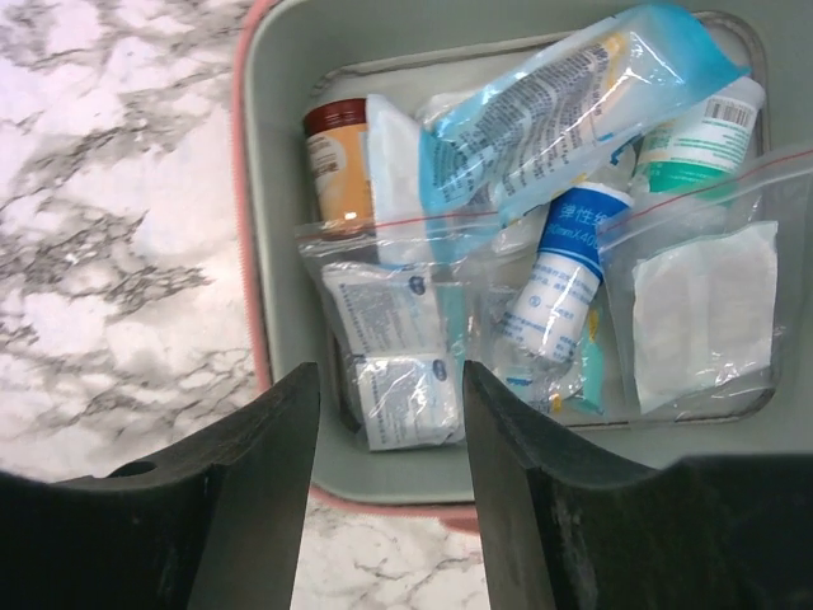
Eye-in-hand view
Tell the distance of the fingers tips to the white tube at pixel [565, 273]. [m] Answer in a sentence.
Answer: Distance from the claw tips to the white tube at pixel [565, 273] is estimated at 0.107 m.
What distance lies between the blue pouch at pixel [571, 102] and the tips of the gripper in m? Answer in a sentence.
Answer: The straight-line distance between the gripper tips and the blue pouch at pixel [571, 102] is 0.151 m.
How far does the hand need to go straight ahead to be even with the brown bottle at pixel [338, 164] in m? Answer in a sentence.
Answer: The forward distance from the fingertips along the approach axis to the brown bottle at pixel [338, 164] is 0.122 m.
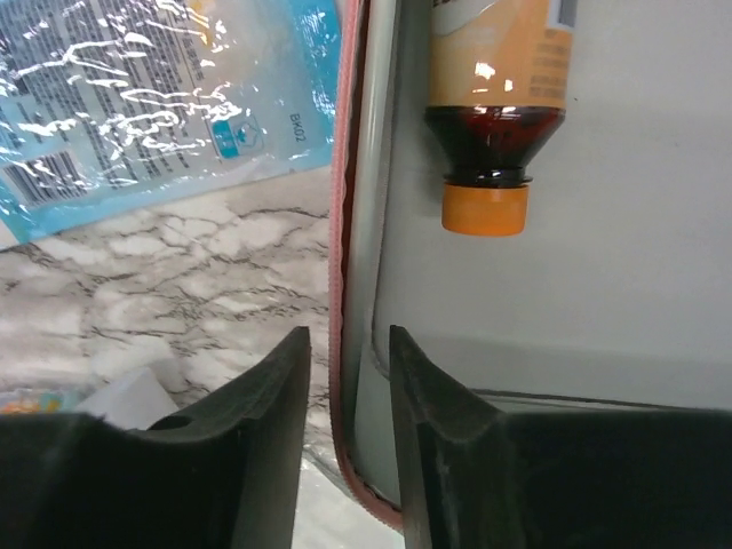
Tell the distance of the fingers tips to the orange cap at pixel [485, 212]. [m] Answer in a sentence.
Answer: Distance from the claw tips to the orange cap at pixel [485, 212] is estimated at 0.060 m.
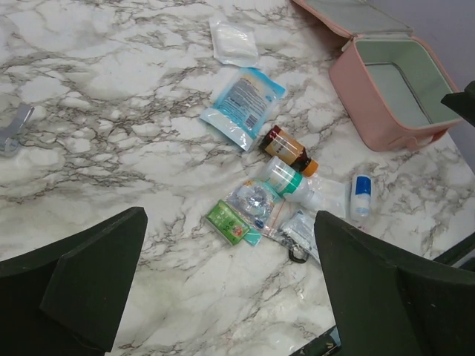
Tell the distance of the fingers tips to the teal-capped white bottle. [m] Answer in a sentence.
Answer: Distance from the claw tips to the teal-capped white bottle is estimated at 0.300 m.
